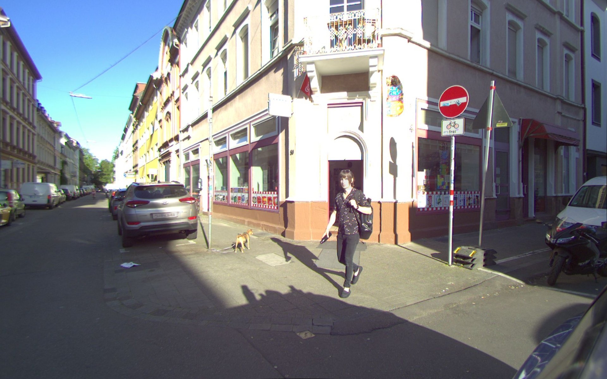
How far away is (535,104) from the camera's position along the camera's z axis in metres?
12.1

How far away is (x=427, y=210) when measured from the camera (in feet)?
28.1

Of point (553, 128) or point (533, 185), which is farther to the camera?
point (533, 185)

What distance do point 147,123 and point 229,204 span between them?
95.4 feet

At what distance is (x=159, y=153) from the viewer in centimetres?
2924

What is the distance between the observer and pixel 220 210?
14.1 metres

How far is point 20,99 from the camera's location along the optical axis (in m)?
33.4

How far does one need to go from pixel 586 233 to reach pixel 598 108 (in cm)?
1650

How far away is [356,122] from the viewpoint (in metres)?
8.29

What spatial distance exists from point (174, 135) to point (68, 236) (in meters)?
13.1

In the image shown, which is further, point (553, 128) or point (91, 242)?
point (553, 128)

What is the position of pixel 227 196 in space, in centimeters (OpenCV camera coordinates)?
(-304, 42, 1329)

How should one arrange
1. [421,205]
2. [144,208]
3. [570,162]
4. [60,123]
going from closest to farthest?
[144,208] < [421,205] < [570,162] < [60,123]

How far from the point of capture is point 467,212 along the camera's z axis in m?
9.59

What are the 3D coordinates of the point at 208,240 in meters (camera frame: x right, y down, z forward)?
(-2.51, 1.45, 8.66)

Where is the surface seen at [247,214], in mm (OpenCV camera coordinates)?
(-1911, 1010, 11428)

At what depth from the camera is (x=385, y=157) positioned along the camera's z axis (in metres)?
7.91

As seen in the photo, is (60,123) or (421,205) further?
(60,123)

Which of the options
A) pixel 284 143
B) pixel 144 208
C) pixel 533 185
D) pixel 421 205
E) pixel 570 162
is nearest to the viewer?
pixel 144 208

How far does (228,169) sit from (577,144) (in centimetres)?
1592

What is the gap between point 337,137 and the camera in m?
8.40

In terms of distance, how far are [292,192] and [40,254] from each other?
6.01 meters

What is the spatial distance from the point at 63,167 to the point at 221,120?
221ft
